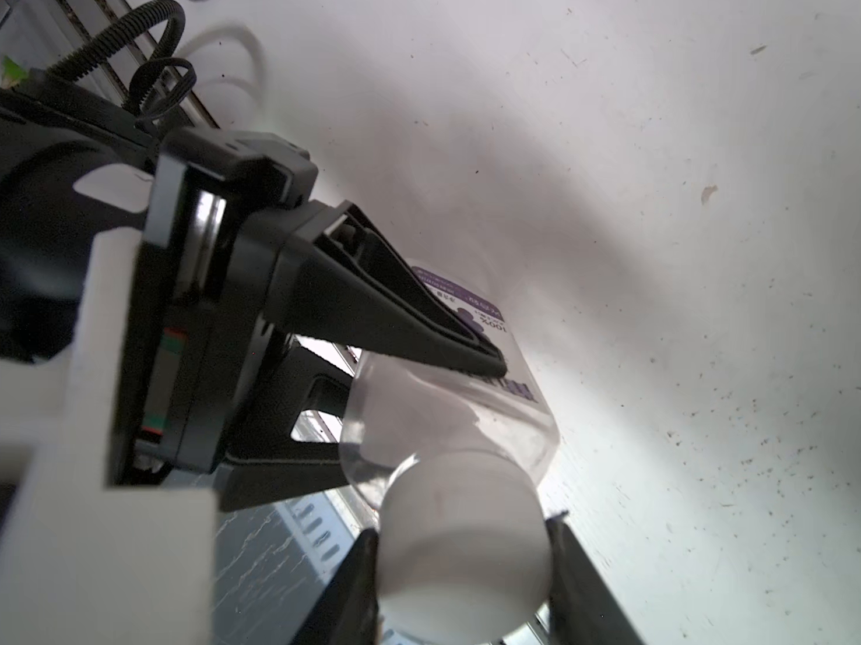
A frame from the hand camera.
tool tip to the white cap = 18 mm.
